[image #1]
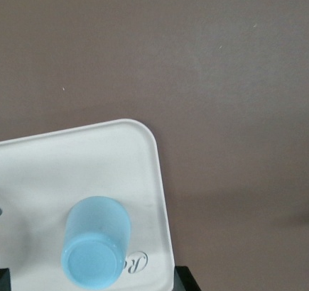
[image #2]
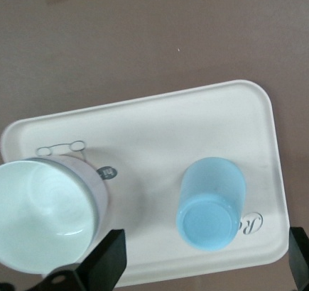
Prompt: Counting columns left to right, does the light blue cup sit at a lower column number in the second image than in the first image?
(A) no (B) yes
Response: A

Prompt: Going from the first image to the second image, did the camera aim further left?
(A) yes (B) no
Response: A

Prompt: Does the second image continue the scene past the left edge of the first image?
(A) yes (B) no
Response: A

